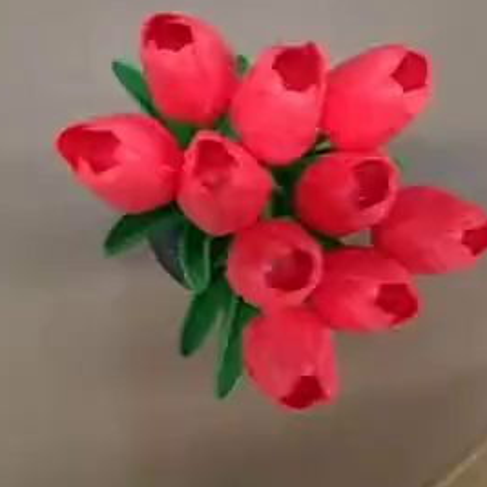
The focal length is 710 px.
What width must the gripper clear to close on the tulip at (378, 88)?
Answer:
1.6 inches
